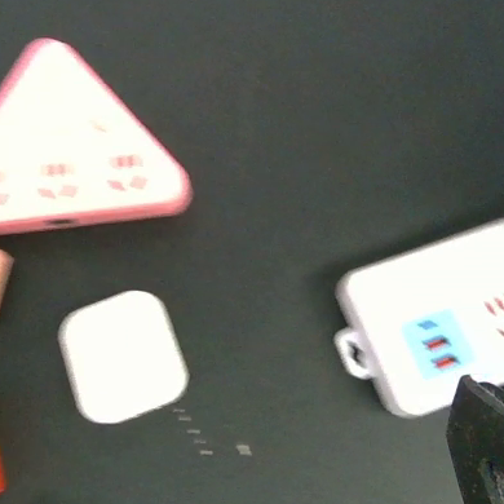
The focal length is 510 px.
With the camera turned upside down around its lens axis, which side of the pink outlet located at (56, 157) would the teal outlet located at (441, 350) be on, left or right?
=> left
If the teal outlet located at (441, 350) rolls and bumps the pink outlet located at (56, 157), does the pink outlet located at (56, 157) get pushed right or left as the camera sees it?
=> left
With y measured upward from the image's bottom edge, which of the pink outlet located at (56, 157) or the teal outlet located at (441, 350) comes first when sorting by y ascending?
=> the teal outlet
